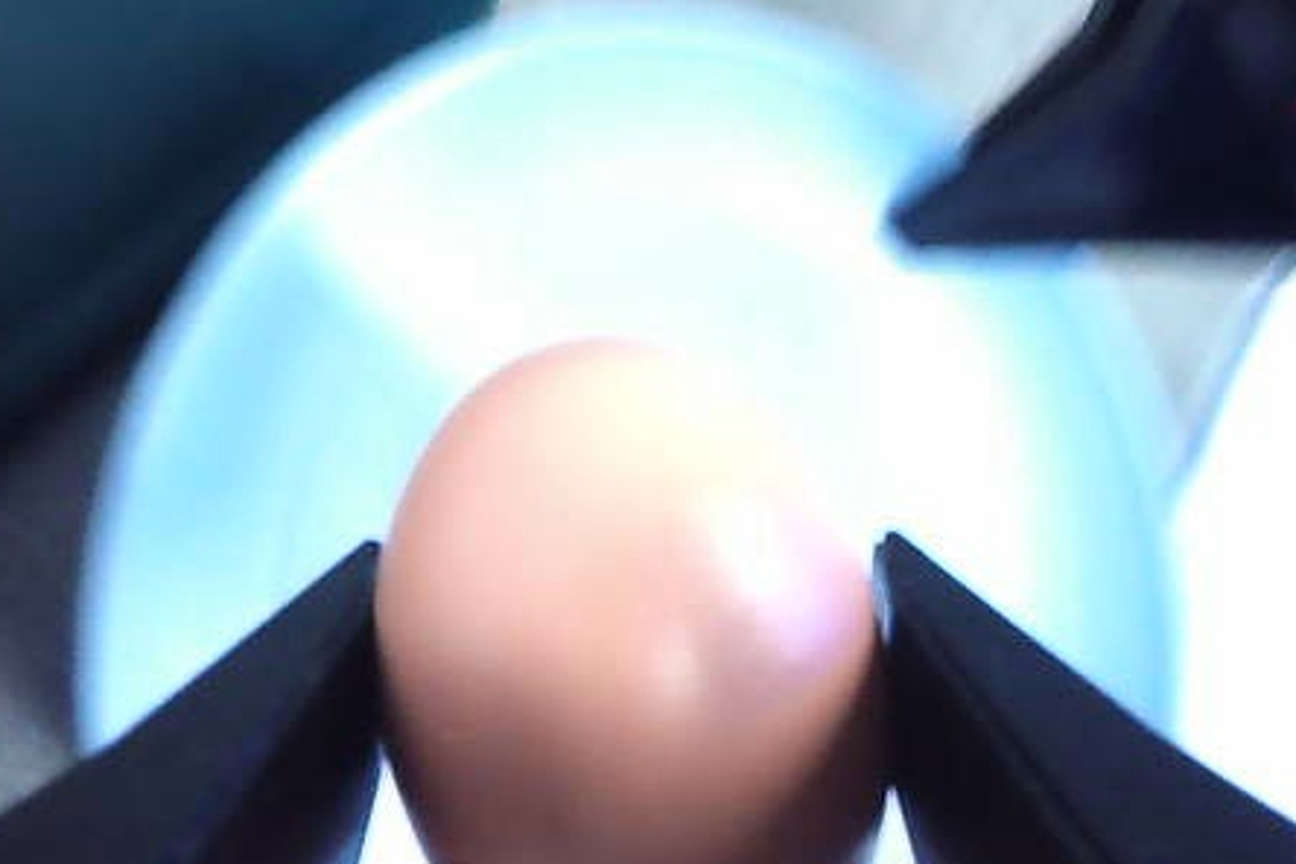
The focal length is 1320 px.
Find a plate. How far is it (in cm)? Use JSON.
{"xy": [658, 167], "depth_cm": 30.1}
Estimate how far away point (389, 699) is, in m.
0.10
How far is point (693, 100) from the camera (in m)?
0.29
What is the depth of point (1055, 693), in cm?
9.4
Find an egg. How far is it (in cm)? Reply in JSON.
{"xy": [626, 617], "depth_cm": 9.6}
